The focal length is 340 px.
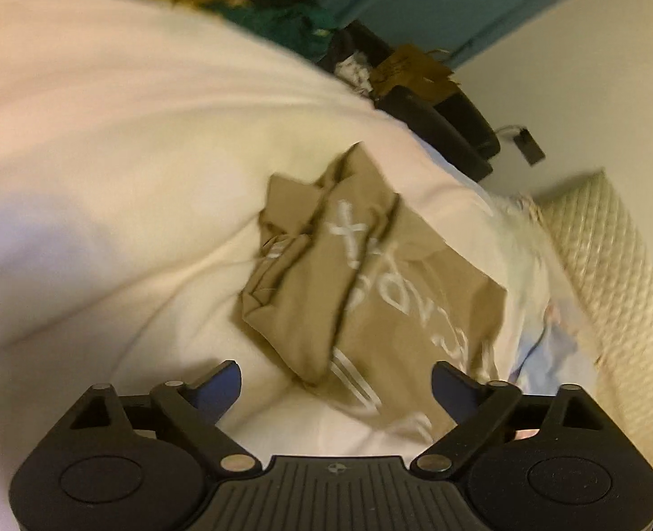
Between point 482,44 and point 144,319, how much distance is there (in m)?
1.901

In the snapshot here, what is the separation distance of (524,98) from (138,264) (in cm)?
165.3

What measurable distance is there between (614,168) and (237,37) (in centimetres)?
138.4

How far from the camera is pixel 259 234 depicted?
0.625 ft

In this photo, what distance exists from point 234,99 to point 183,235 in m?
0.106

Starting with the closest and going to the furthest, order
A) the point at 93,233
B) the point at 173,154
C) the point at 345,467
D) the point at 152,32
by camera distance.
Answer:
the point at 345,467 → the point at 93,233 → the point at 173,154 → the point at 152,32

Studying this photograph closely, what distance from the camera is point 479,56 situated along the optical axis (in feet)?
4.497

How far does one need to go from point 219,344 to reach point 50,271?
0.271ft

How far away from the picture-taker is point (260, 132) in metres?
0.211

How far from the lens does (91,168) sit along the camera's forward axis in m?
0.117

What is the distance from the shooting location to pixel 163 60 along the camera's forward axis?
0.172m

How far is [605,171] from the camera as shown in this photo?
94.2 cm

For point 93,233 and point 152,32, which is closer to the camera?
point 93,233

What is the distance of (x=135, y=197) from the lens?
135mm

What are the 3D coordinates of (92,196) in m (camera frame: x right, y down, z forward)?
(-0.100, -0.031, 0.117)

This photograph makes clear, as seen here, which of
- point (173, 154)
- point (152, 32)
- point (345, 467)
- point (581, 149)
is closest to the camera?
point (345, 467)

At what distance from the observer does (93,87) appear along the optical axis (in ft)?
0.417

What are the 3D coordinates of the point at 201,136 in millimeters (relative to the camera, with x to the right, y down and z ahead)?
(-70, -73, 171)

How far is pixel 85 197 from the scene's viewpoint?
0.114m

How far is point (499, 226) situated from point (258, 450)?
0.551m

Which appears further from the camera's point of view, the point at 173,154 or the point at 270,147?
the point at 270,147

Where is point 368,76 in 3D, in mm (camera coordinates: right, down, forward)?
(157, -746, 1164)

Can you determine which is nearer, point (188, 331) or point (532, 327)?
point (188, 331)
